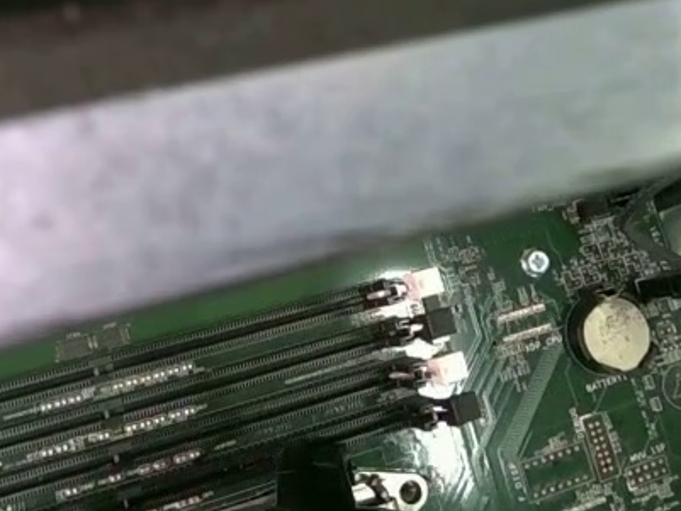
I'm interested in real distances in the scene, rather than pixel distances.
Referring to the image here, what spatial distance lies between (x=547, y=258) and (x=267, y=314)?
8.0 centimetres

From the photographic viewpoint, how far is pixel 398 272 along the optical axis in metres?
0.180

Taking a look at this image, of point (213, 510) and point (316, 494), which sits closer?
point (316, 494)

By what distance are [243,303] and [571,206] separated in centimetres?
9.8

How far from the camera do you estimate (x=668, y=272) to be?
201 mm

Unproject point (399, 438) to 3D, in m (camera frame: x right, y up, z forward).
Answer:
(0.015, -0.046, 0.177)

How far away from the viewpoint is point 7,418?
15.1 centimetres

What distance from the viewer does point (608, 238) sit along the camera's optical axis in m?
0.201

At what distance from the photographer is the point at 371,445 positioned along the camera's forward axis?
17.4 cm

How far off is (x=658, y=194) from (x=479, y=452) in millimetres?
105

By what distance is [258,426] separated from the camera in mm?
166

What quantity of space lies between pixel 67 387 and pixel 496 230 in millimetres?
120

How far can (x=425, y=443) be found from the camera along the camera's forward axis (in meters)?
0.179

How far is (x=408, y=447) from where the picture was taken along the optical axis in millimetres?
177

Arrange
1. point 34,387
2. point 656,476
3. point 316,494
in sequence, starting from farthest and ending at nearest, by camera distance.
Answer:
point 656,476
point 34,387
point 316,494

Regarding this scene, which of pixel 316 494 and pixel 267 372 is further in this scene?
pixel 267 372

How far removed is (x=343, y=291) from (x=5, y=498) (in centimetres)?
9.4

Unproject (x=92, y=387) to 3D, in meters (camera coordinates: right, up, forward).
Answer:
(-0.059, -0.032, 0.156)

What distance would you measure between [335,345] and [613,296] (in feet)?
0.252

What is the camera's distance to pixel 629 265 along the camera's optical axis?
0.661ft

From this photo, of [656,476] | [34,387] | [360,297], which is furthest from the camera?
[656,476]

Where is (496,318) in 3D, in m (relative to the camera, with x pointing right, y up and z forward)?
(0.042, -0.017, 0.189)

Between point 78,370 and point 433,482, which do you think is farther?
point 433,482
